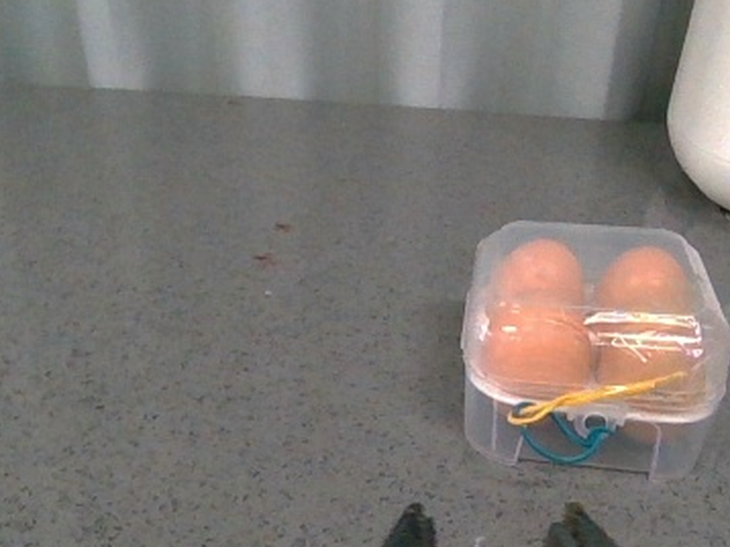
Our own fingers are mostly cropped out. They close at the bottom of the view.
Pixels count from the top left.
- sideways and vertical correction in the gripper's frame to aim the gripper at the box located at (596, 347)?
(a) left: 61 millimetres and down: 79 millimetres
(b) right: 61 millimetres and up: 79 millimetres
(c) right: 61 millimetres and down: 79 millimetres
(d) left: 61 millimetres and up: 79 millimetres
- (c) right: 61 millimetres and down: 79 millimetres
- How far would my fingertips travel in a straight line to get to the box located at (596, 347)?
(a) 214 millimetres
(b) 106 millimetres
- (a) 214 millimetres
